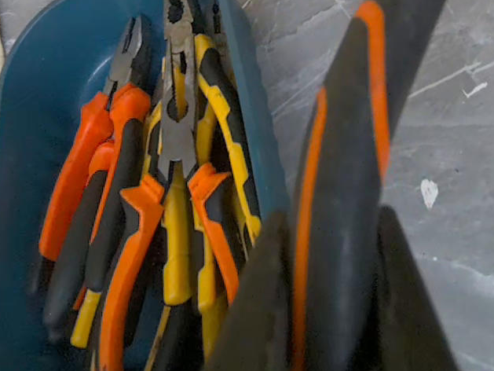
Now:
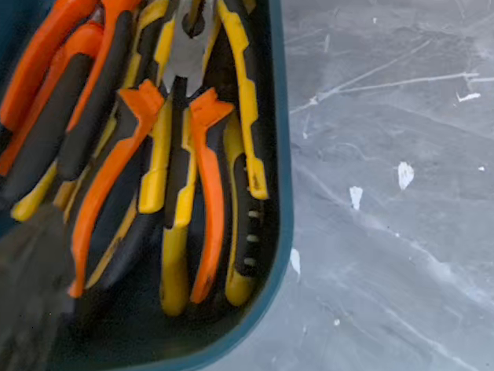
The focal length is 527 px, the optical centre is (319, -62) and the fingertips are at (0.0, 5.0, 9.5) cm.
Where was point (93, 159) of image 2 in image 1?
[113, 263]
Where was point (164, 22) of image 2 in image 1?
[161, 117]
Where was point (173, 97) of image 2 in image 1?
[177, 184]
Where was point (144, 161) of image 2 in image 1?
[161, 252]
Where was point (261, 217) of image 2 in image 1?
[274, 275]
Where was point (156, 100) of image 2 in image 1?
[157, 189]
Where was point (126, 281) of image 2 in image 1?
out of view
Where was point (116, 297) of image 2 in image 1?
out of view
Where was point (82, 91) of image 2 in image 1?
[99, 204]
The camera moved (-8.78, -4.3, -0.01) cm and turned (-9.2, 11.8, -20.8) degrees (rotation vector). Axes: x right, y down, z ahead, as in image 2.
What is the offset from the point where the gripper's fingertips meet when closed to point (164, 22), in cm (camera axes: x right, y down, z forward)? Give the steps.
Same point in image 1: (161, 117)
Lens distortion: small
With the camera's turn undone = (161, 117) rotated by (9.2, -11.8, 20.8) degrees = (-1, -50)
Disparity in x = -1 - 164 = -165 px
Pixels from centre = -1 - 319 = -320 px
Depth = (focal length * move right - pixels from centre * move ahead) / disparity = (527 * (-8.78) - (-320) * (-0.01)) / (-165) = (-4627.06 - 3.2) / (-165) = -4630.26 / (-165) = 28.1 cm
Right of the camera ≈ -8.3 cm
Down from the camera ≈ 4.2 cm
From the fingertips = (right, down, depth) - fingertips = (-8.3, 4.2, 28.1) - (0.0, 5.0, 9.5) = (-8.3, -0.8, 18.6) cm
If I closed now, would that point be between the fingertips? no
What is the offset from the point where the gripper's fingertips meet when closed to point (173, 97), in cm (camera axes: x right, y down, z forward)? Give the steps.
Same point in image 1: (177, 184)
Lens distortion: small
With the camera's turn undone = (177, 184) rotated by (9.2, -11.8, 20.8) degrees = (-4, 19)
Disparity in x = -4 - 173 = -177 px
Pixels from centre = -4 - 319 = -323 px
Depth = (focal length * move right - pixels from centre * move ahead) / disparity = (527 * (-8.78) - (-323) * (-0.01)) / (-177) = (-4627.06 - 3.23) / (-177) = -4630.29 / (-177) = 26.2 cm
Right of the camera ≈ -7.3 cm
Down from the camera ≈ 7.4 cm
From the fingertips = (right, down, depth) - fingertips = (-7.3, 7.4, 26.2) - (0.0, 5.0, 9.5) = (-7.3, 2.4, 16.7) cm
If I closed now, would that point be between the fingertips? no
